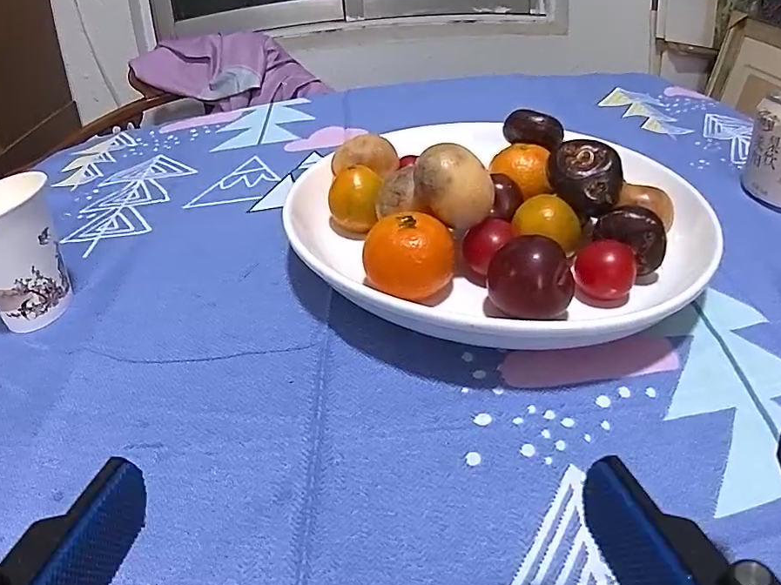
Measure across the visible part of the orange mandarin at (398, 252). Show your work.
Physical span ≈ 4.4 cm
Endpoints: (364, 244), (455, 267)
Span in the image = sqrt((455 - 364)^2 + (267 - 244)^2) = 94 px
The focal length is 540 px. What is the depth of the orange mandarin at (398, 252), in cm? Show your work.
Distance from the camera = focal length * physical span / span in the image = 540 * 4.4 / 94 = 25.3 cm
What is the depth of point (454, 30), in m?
1.28
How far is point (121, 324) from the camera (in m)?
0.29
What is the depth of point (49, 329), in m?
0.29
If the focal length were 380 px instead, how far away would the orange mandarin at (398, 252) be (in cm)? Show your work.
Distance from the camera = focal length * physical span / span in the image = 380 * 4.4 / 94 = 17.8 cm
